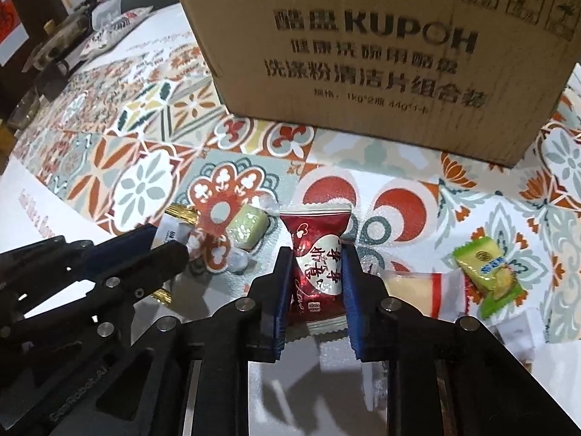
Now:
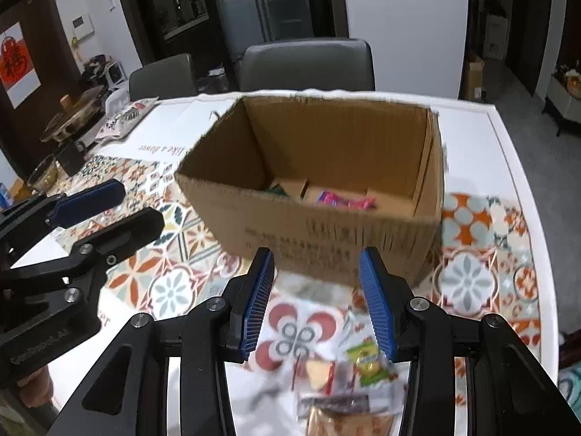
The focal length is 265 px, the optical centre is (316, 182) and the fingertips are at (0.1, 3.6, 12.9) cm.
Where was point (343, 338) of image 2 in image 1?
[441, 232]
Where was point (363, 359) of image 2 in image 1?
[484, 266]
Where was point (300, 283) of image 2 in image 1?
[354, 146]
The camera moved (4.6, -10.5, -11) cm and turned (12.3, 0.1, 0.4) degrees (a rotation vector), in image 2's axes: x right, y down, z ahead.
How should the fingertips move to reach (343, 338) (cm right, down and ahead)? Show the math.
Match in image 1: (441, 232)
Lens distortion: significant, but it mostly cancels in the depth
Corrected for the turn = (441, 232) rotated by (-12.3, -0.1, -0.4) degrees = (449, 293)
Disparity in x = 449 - 343 = 106 px
Pixels from centre = 449 - 316 = 133 px
Depth = (focal length * move right - pixels from centre * move ahead) / disparity = (265 * 4.6 - 133 * (-11)) / 106 = (1219 - (-1463)) / 106 = 2682 / 106 = 25.3 cm
Right of the camera ~ 3.0 cm
Down from the camera ~ 17.0 cm
From the fingertips = (right, down, depth) - fingertips = (3.0, 17.0, 25.3) - (0.1, 3.6, 12.9) = (2.9, 13.4, 12.4) cm
Between the fingers? no
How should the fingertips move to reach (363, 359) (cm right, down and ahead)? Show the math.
Match in image 1: (484, 266)
Lens distortion: too large to triangulate
Estimated depth ~ 21.6 cm
Right of the camera ~ 4.6 cm
Down from the camera ~ 17.4 cm
From the fingertips = (right, down, depth) - fingertips = (4.6, 17.4, 21.6) - (0.1, 3.6, 12.9) = (4.5, 13.8, 8.7) cm
Between the fingers? no
